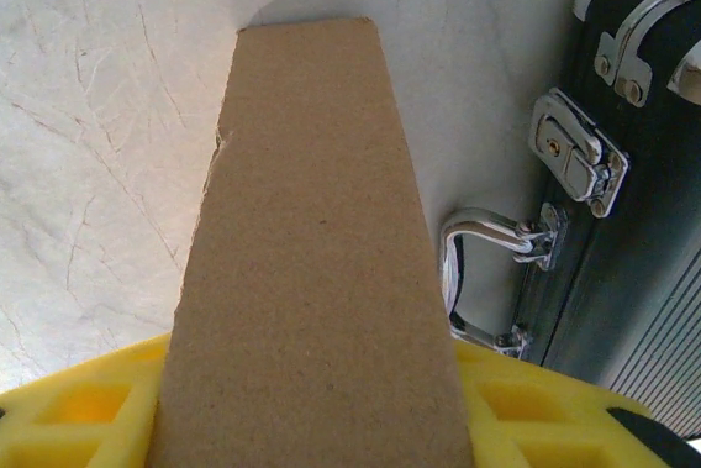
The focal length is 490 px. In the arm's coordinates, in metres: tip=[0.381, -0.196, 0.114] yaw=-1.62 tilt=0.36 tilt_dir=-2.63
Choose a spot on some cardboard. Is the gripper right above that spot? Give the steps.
Cardboard: pixel (306, 247)
Spot straight below the gripper: (244, 89)
Offset right in the picture ≈ 0.002 m
Offset up in the picture ≈ 0.026 m (measured parallel to the ground, though from here the point appears below the landing spot)
Picture right, in the arm's axes = (cos(yaw), sin(yaw)) = (cos(-1.62), sin(-1.62)) = (-0.049, -0.999)
Picture up, in the arm's axes = (-sin(yaw), cos(yaw)) = (0.999, -0.049)
Move = offset right × picture right + offset up × picture up = 0.002 × (-0.049, -0.999) + 0.026 × (0.999, -0.049) = (0.026, -0.003) m
New position = tip + move = (0.381, -0.196) + (0.026, -0.003) = (0.407, -0.199) m
Distance to move = √(0.026² + (-0.003)²) = 0.026 m
Lined up (within 0.02 m)? 0.026 ≥ 0.02, so no
